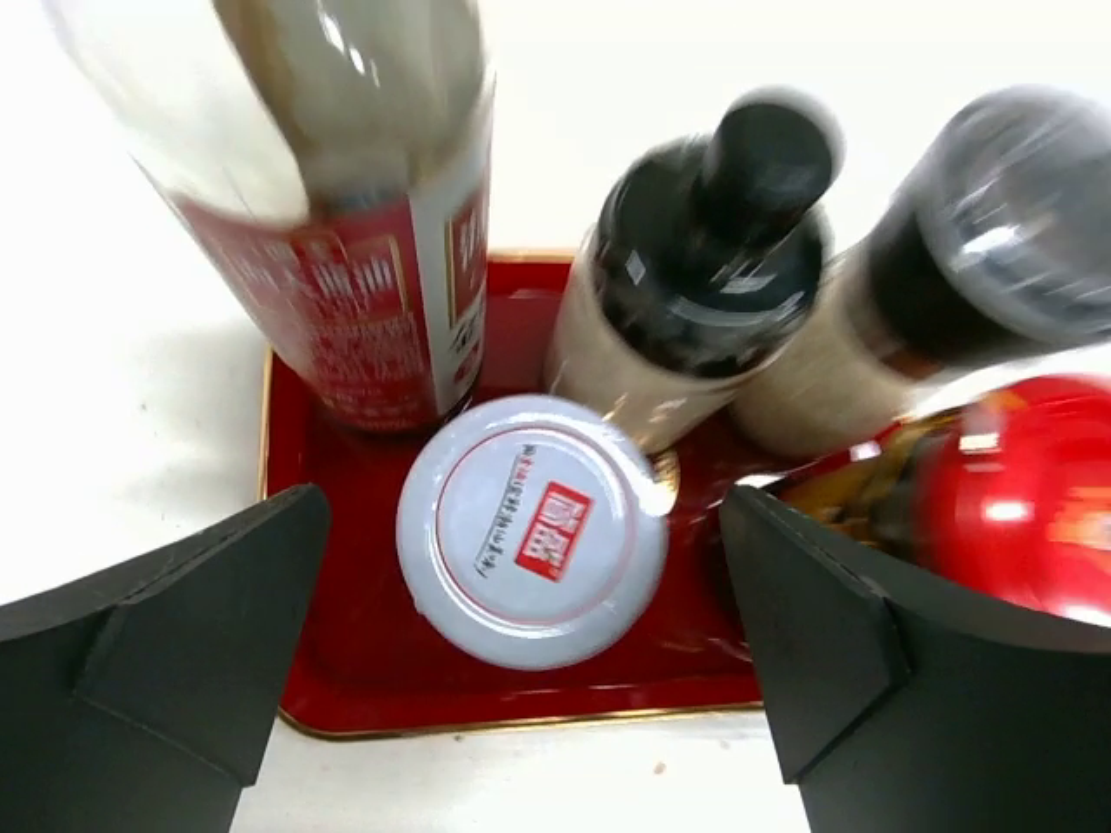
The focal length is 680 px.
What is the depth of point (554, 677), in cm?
23.6
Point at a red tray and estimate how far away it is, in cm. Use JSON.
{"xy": [375, 672], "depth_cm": 23.0}
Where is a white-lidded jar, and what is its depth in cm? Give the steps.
Position in the image: (533, 507)
Edges: (420, 456), (642, 611)
Size in pixels = √((642 − 420)² + (611 − 456)²) = 271 px
Physical size ≈ 6.2 cm
Distance from the camera = focal length × physical size ÷ size in pixels = 680 × 6.2 ÷ 271 = 15.6 cm
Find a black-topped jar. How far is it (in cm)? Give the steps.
Position in the image: (696, 273)
Edges: (605, 204), (798, 323)
Size in pixels = √((798 − 605)² + (323 − 204)²) = 227 px
Physical size ≈ 5.5 cm
Distance from the camera = focal length × physical size ÷ size in pixels = 680 × 5.5 ÷ 227 = 16.5 cm
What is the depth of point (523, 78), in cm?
30.4
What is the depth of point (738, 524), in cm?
13.9
